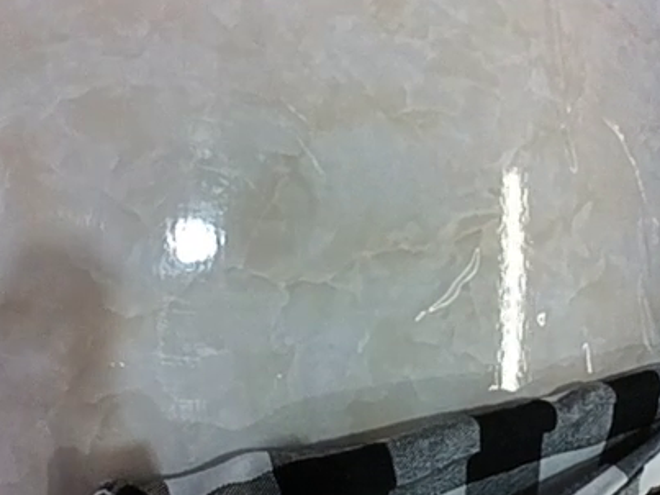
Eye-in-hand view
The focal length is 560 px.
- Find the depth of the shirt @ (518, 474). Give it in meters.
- 0.206 meters
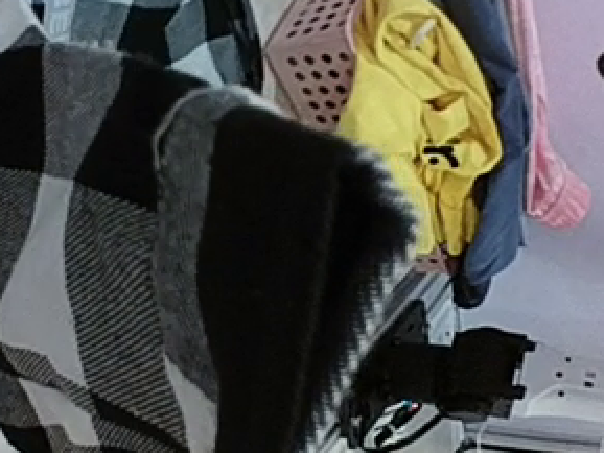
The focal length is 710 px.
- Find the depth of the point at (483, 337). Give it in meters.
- 0.668 meters
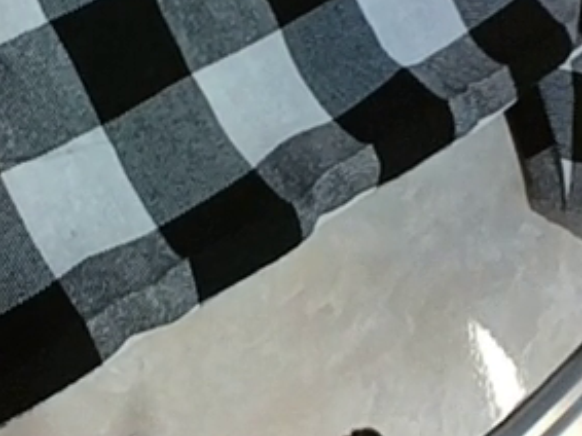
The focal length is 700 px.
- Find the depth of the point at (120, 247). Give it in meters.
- 0.215 meters
